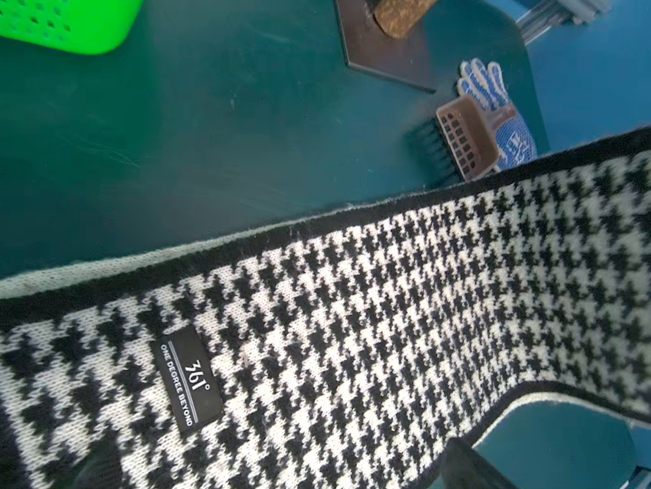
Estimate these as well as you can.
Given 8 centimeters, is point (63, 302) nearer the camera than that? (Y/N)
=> N
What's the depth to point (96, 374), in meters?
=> about 0.155 meters
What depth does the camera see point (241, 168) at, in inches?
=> about 9.4 inches
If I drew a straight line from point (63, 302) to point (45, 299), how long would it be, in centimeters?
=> about 0.8 centimeters
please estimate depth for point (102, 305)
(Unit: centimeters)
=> about 16.3 centimeters
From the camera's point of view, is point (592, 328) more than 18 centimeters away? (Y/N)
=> Y
